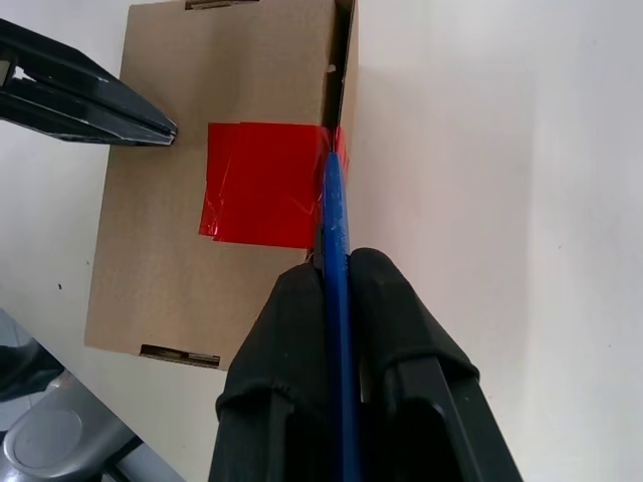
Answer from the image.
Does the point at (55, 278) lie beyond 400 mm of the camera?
nope

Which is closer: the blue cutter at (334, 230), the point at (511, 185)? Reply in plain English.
Between the blue cutter at (334, 230) and the point at (511, 185), the lens is nearest to the blue cutter at (334, 230).

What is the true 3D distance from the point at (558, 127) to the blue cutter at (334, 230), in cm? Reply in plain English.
As the crow flies, the point at (558, 127) to the blue cutter at (334, 230) is 14.3 cm.

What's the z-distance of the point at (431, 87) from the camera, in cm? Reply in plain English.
The point at (431, 87) has a depth from the camera of 19.4 cm.

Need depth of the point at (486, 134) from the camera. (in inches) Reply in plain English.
In camera coordinates, the point at (486, 134) has a depth of 7.3 in.

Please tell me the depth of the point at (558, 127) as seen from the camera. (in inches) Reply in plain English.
Along the camera's viewing axis, the point at (558, 127) is 7.0 in out.

